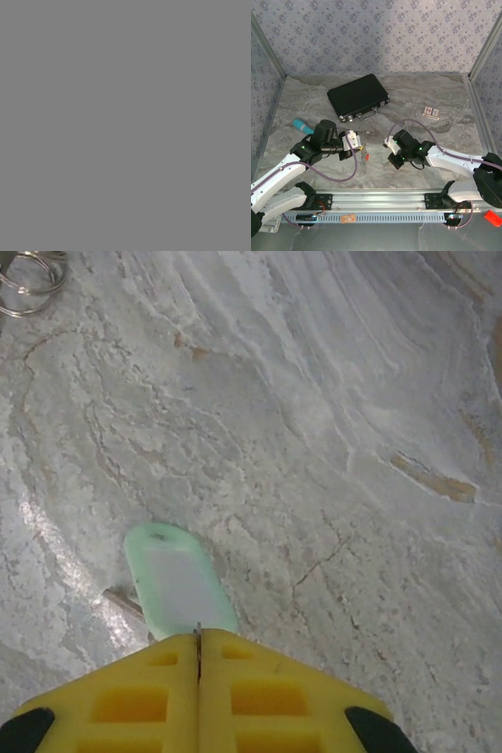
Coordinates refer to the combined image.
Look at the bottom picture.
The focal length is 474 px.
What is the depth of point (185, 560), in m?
0.13
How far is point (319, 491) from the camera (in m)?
0.14
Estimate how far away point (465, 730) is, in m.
0.12
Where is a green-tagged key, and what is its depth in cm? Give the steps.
Location: (174, 579)
Endpoints: (137, 596), (214, 569)
Size in the image = √((214 − 137)² + (596 − 569)²) = 82 px
Real size ≈ 2.2 cm
Depth = focal length × real size ÷ size in the image = 474 × 2.2 ÷ 82 = 12.7 cm
